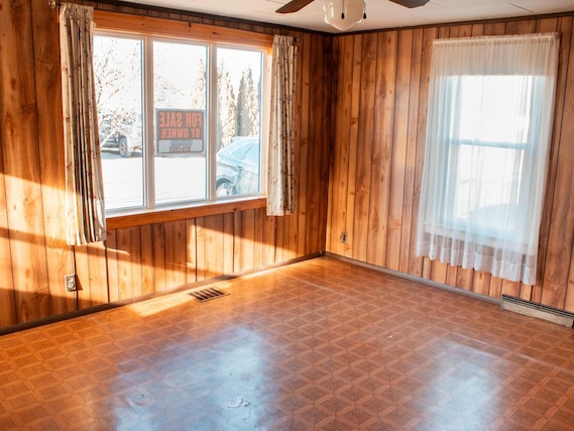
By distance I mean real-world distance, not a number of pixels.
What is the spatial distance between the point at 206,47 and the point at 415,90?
76.0 inches

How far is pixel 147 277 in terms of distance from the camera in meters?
4.64

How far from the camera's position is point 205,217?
4952 millimetres

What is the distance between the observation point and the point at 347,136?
18.9 feet

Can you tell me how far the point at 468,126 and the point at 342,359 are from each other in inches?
90.0

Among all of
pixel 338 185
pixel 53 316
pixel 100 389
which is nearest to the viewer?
pixel 100 389

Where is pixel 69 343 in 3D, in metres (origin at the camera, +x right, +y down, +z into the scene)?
(-1.50, 0.88, 3.83)

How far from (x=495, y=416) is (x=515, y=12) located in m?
2.93

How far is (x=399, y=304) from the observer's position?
4740 mm

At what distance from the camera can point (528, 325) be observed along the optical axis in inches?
171

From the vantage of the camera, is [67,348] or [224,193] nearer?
[67,348]

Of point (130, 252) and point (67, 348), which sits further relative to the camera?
point (130, 252)

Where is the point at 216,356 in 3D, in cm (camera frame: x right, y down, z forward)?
(-47, 94, 370)

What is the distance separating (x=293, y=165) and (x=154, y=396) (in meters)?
2.81

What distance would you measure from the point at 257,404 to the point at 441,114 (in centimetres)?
300

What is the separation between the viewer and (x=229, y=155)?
5.14 metres

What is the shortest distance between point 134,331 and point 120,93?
1.83 m

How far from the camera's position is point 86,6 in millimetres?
3869

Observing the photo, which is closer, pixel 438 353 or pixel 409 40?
pixel 438 353

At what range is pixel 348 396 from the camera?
3242 mm

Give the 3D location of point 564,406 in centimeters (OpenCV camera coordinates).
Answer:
(162, 111, 319)

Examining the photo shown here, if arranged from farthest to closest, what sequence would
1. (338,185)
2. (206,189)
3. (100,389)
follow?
1. (338,185)
2. (206,189)
3. (100,389)

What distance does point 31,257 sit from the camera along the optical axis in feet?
13.0
